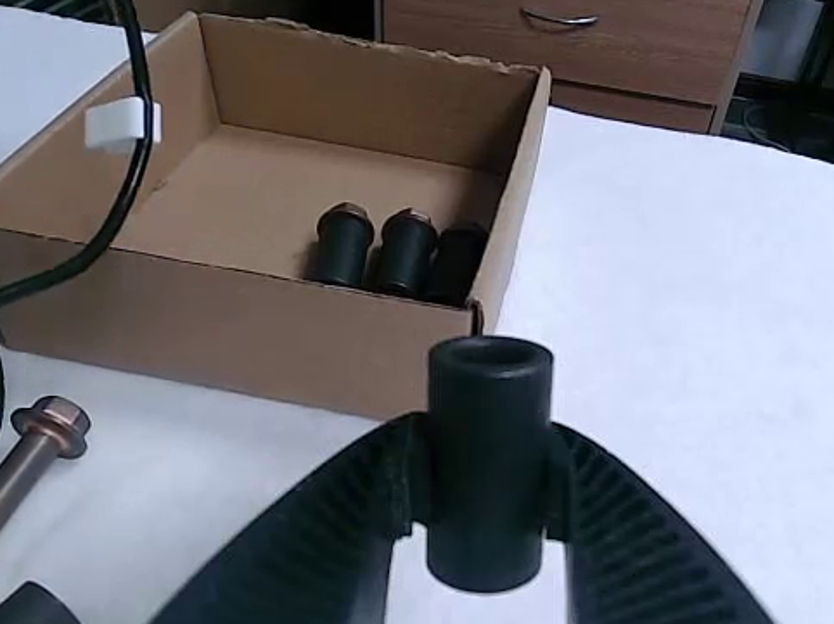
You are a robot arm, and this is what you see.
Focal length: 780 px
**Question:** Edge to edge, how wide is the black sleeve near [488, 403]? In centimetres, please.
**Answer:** A gripper closing on the black sleeve near [488, 403] needs an opening of about 2.0 cm.

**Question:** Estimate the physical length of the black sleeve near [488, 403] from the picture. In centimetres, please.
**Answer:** Lengthwise, the black sleeve near [488, 403] comes in at around 4.2 cm.

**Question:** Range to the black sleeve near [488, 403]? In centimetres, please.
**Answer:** From where the picture was taken, the black sleeve near [488, 403] is about 11.9 cm away.

